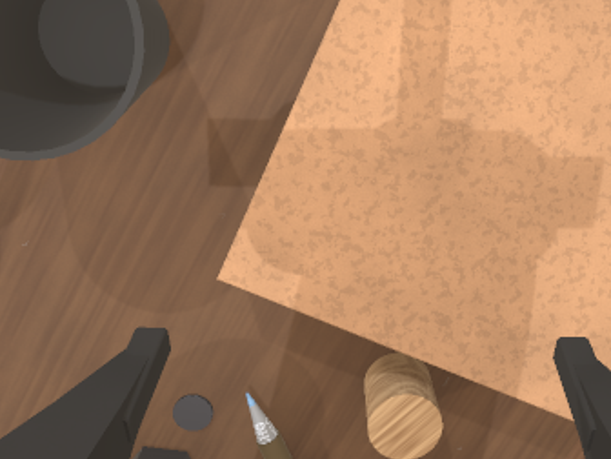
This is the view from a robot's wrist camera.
distance camera the coin at (193, 412)
0.327 meters.

The cylinder at (400, 407) is it farther from camera than the spot at pixel (104, 122)? (yes/no)
Yes.

The spot at pixel (251, 343) is how far from the camera?
0.316 meters.

what is distance of the box at (535, 173) to the camera
0.239 meters.

Estimate the camera's range to the cup at (15, 28).
0.257 meters.

